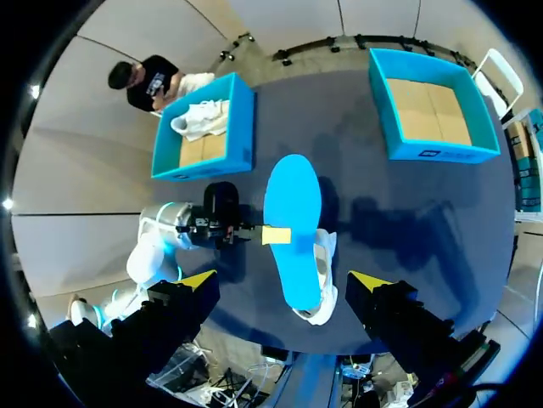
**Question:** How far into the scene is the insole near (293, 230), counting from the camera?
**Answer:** Approximately 10.1 inches

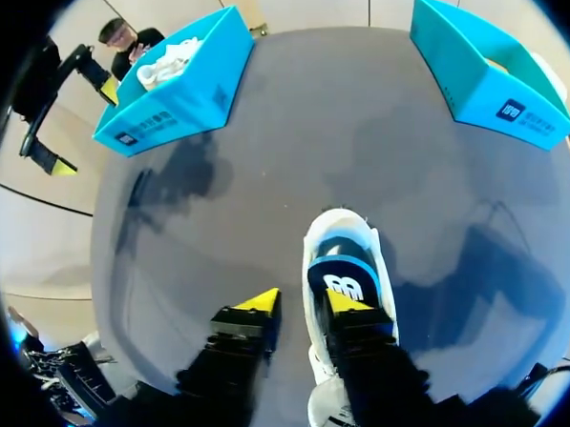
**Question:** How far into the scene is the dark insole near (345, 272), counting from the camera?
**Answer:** Approximately 5.4 inches

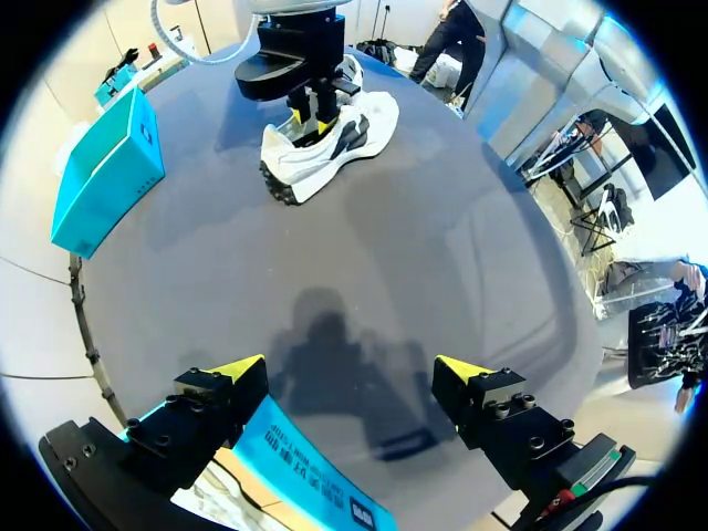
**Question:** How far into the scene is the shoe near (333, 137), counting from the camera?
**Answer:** Approximately 10.9 inches

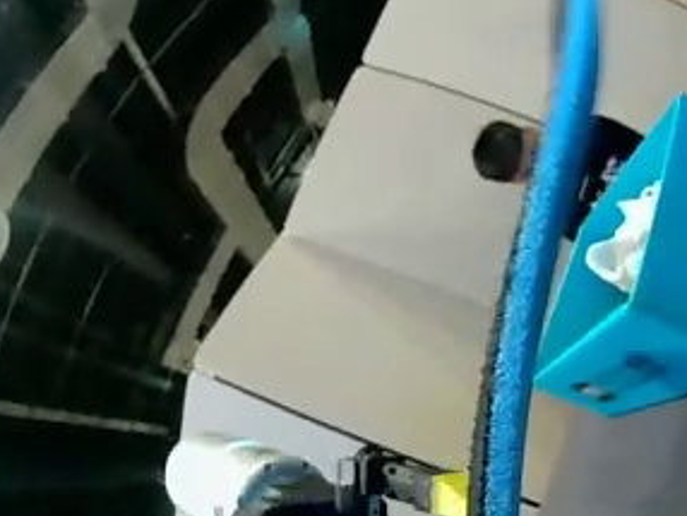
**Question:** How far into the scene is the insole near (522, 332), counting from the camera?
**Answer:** Approximately 3.2 inches

